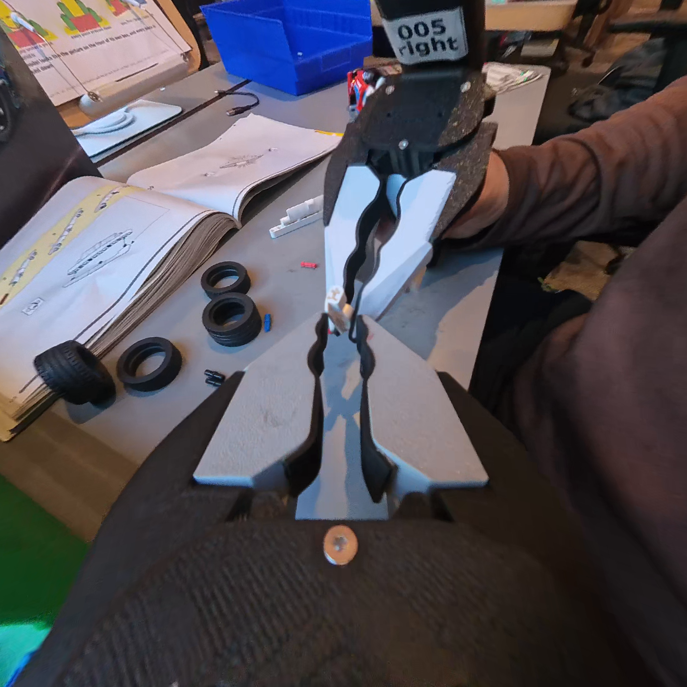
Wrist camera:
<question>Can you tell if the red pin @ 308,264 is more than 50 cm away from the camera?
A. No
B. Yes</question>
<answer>A</answer>
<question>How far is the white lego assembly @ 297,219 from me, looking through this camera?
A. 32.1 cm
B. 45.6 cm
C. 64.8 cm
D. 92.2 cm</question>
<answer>A</answer>
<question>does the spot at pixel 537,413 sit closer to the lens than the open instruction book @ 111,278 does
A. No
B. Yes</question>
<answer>B</answer>
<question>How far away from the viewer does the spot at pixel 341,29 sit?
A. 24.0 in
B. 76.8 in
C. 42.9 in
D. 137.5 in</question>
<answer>A</answer>
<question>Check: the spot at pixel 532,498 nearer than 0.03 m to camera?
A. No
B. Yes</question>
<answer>A</answer>
